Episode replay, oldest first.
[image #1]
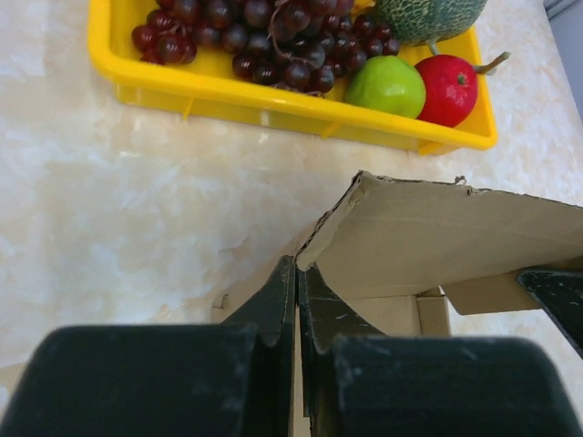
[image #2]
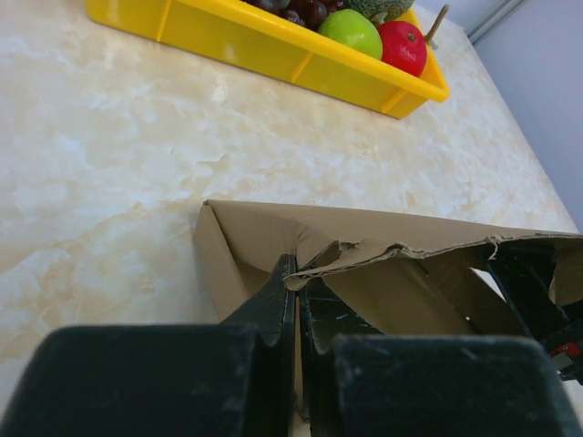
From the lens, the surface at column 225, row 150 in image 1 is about 293 millimeters away.
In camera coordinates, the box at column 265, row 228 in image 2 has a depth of 176 millimeters.
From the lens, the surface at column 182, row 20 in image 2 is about 265 millimeters away.
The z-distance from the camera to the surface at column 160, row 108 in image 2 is 261 millimeters.
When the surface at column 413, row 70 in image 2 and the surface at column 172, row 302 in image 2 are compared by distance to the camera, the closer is the surface at column 172, row 302 in image 2.
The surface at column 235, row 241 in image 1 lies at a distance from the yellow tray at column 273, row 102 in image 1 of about 109 millimeters.
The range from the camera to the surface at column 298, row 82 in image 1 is 274 millimeters.
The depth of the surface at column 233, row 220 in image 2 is 203 millimeters.
